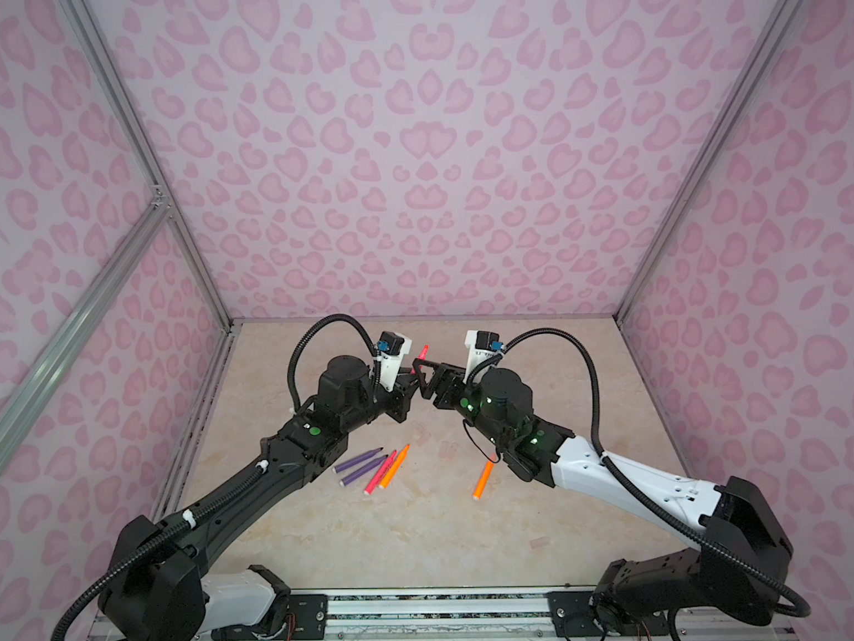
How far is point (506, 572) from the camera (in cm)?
80.7
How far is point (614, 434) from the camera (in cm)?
99.7
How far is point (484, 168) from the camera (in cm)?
93.9
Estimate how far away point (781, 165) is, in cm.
74.9
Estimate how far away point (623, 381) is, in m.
1.087
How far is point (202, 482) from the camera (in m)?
0.927
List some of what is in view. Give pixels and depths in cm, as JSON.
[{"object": "aluminium base rail", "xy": [305, 616], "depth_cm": 74.4}]
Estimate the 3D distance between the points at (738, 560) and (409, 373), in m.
0.494
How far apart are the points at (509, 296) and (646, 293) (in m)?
0.367
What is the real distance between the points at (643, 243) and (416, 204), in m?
0.603
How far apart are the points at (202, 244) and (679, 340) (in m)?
1.227
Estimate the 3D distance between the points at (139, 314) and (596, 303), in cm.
120.1
